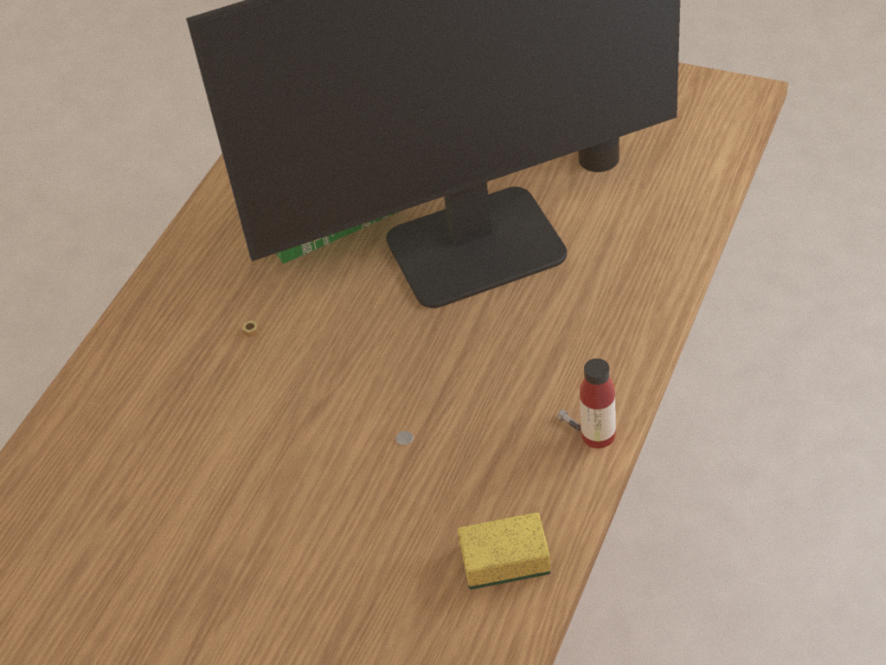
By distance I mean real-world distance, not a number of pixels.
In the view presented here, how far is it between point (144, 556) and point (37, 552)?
13.5 cm

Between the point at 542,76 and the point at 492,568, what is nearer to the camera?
the point at 492,568

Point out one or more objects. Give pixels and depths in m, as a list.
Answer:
- bolt (568, 419): 1.858 m
- sponge (504, 551): 1.702 m

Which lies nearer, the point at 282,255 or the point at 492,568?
the point at 492,568

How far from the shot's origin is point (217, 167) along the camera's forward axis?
2253mm

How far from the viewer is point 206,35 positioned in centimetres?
168.2

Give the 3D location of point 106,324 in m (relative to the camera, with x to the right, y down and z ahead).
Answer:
(-0.462, -0.011, 2.055)

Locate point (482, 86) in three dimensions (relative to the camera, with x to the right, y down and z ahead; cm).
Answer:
(5.0, -31.0, 188.4)

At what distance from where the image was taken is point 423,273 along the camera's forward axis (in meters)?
2.050

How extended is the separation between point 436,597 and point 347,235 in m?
0.618

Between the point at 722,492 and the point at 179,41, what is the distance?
5.910 ft

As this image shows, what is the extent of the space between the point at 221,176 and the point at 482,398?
0.599m

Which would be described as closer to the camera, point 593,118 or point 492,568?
point 492,568

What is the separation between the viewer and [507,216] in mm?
2110

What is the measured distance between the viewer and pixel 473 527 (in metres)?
1.727

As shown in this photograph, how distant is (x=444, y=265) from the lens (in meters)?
2.056

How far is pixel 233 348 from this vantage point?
200.3 centimetres

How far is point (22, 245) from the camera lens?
3.178 metres
